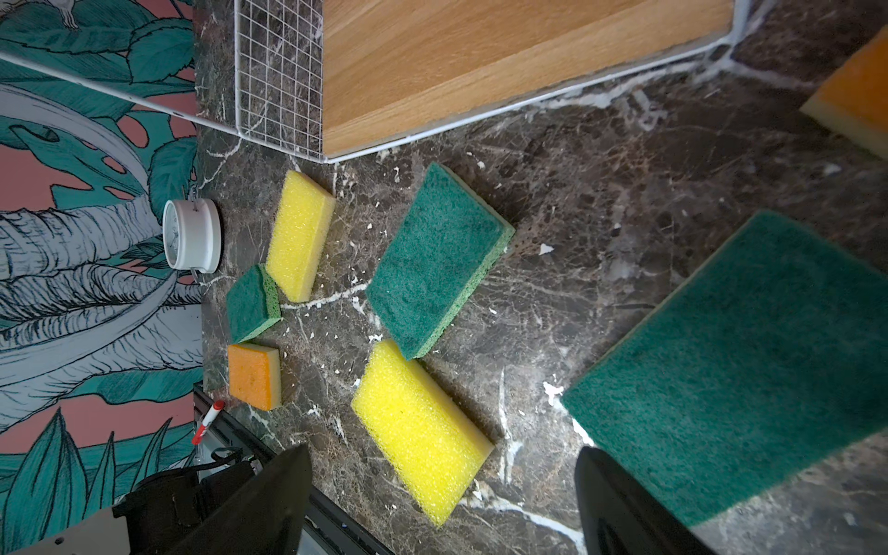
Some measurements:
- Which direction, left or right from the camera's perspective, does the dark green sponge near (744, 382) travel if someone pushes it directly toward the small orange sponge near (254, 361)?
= left
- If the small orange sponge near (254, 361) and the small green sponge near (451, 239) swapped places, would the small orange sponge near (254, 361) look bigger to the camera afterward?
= yes
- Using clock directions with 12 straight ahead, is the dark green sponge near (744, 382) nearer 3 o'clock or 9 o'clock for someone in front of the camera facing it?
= 9 o'clock
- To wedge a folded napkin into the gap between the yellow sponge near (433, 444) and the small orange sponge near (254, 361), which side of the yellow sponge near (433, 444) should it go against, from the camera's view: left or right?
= left
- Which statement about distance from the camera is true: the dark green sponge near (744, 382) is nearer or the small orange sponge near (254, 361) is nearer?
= the dark green sponge is nearer
